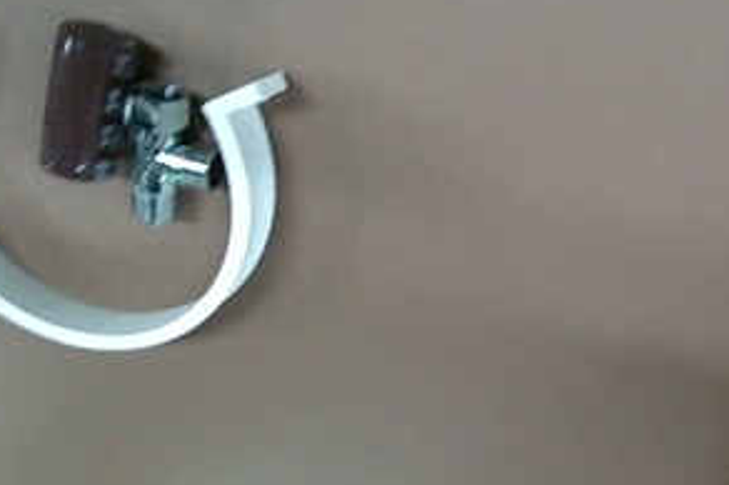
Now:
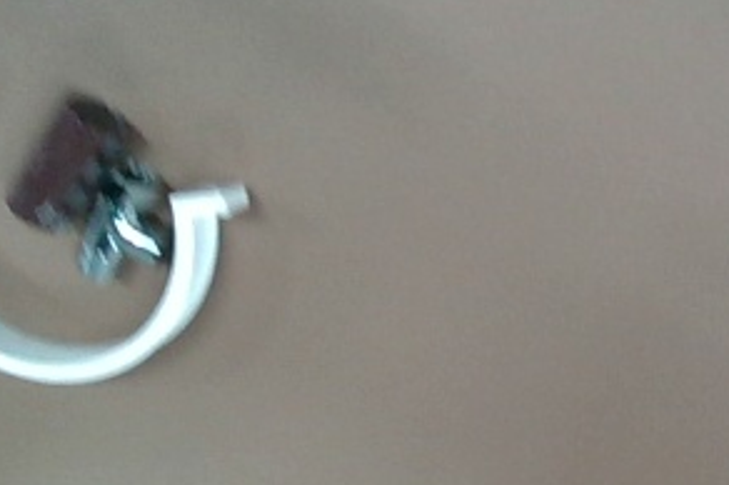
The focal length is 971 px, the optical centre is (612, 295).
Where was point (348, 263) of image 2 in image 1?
[416, 128]
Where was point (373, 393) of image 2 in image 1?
[487, 272]
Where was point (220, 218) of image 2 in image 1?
[262, 112]
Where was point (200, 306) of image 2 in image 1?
[273, 219]
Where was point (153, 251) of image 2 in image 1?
[201, 170]
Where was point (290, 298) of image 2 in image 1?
[367, 188]
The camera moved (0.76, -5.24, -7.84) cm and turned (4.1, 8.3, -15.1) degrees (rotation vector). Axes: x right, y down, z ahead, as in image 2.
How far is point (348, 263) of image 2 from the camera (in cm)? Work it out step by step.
Same point in image 1: (416, 128)
Lens distortion: small
With the camera's turn undone = (416, 128) rotated by (-4.1, -8.3, 15.1) degrees = (312, 128)
Shift in y = 128 - 263 = -135 px
Pixels from centre = 128 - 295 = -167 px
Depth = (focal length * move down - pixels from centre * move ahead) / shift = (971 * (-5.24) - (-167) * (-7.84)) / (-135) = (-5088.04 - 1309.28) / (-135) = -6397.32 / (-135) = 47.4 cm
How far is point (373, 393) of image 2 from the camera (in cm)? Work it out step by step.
Same point in image 1: (487, 272)
Lens distortion: small
With the camera's turn undone = (487, 272) rotated by (-4.1, -8.3, 15.1) degrees = (343, 290)
Shift in y = 290 - 393 = -103 px
Pixels from centre = 290 - 295 = -5 px
Depth = (focal length * move down - pixels from centre * move ahead) / shift = (971 * (-5.24) - (-5) * (-7.84)) / (-103) = (-5088.04 - 39.2) / (-103) = -5127.24 / (-103) = 49.8 cm
